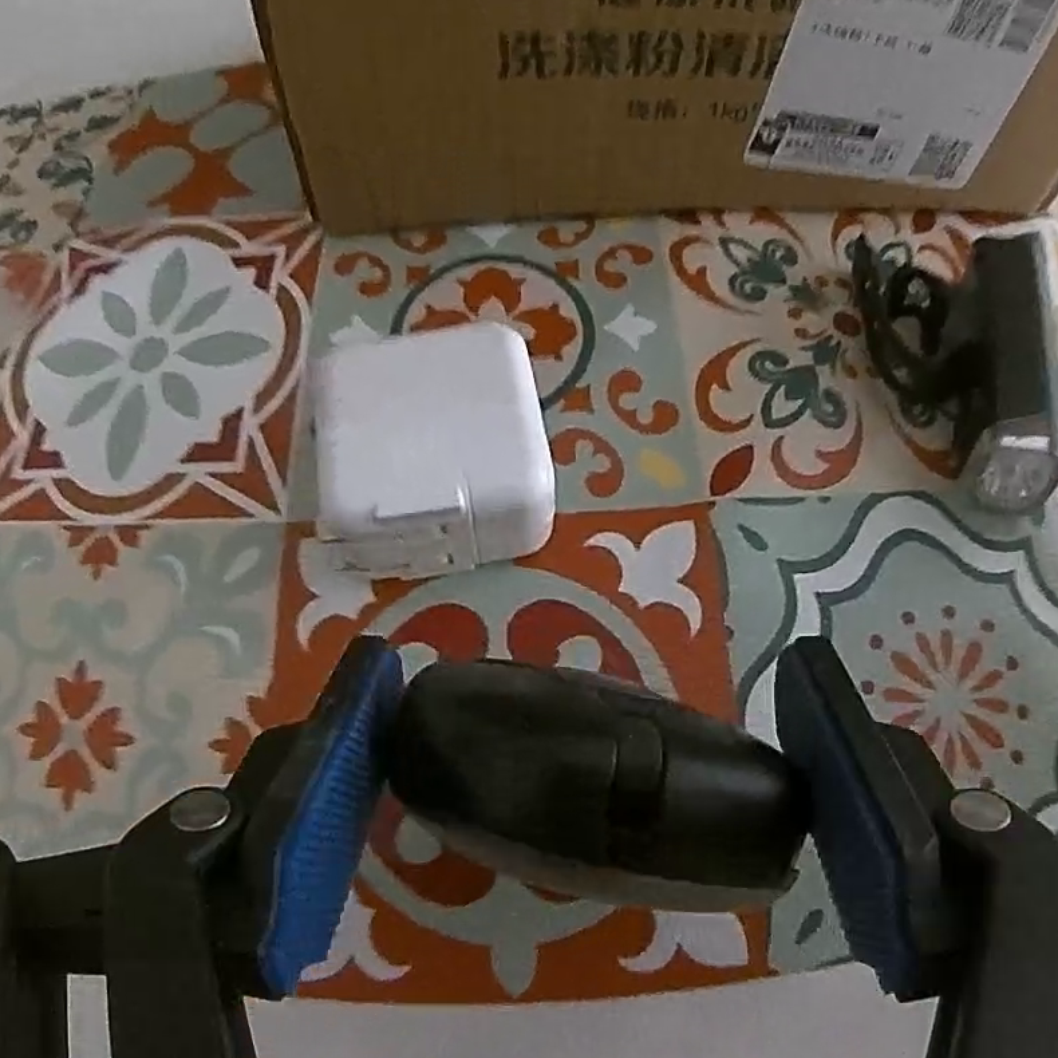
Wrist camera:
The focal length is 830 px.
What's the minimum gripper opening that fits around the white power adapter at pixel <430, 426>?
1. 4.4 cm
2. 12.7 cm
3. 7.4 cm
1
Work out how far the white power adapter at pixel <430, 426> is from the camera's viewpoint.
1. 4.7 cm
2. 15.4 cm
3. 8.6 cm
2
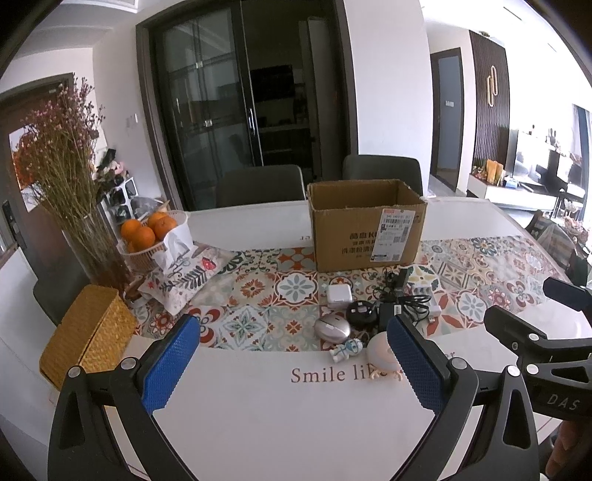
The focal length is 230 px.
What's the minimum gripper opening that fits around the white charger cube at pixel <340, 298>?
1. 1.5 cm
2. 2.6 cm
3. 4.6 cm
3
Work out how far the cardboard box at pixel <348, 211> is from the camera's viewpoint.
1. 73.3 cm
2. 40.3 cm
2
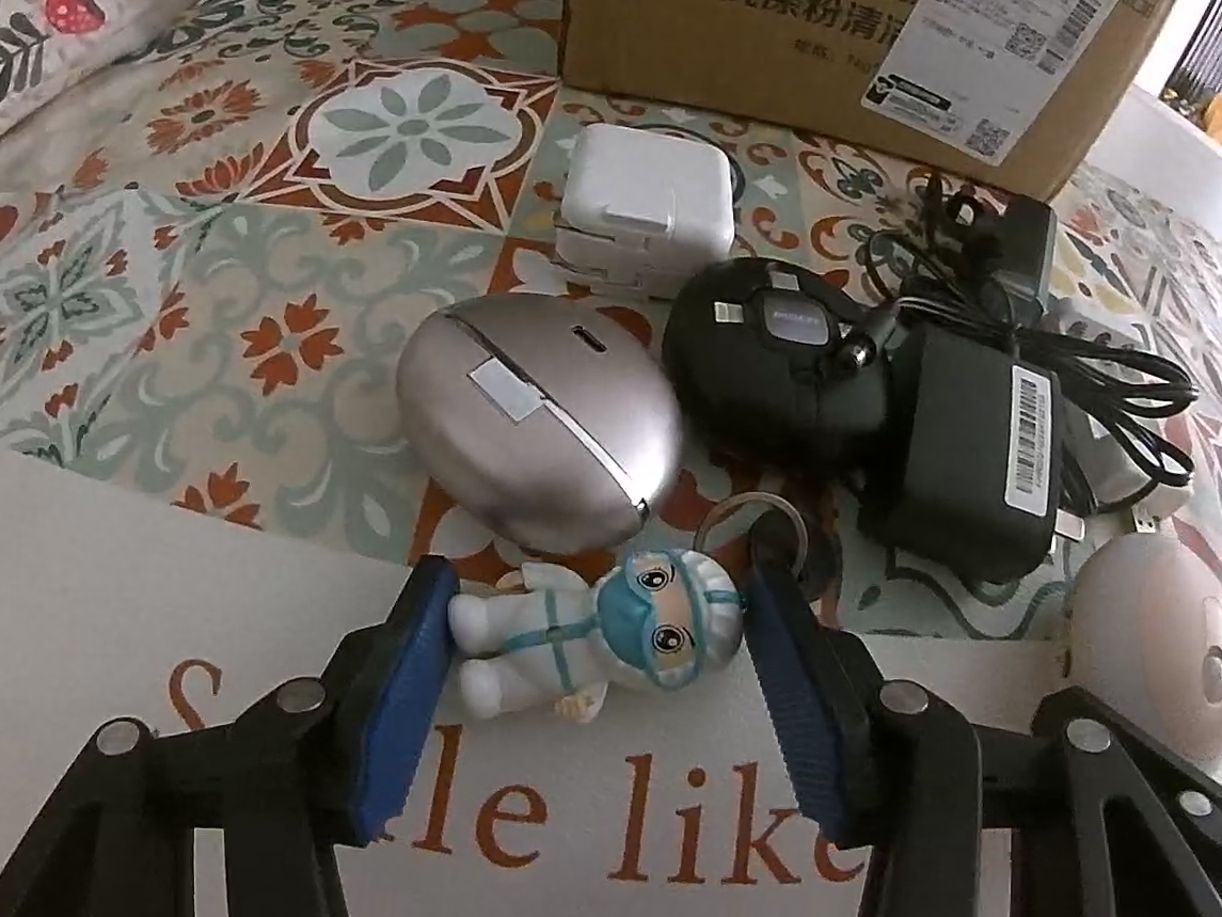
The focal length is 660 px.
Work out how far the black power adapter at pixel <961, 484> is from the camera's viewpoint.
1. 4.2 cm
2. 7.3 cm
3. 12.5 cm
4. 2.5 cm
3
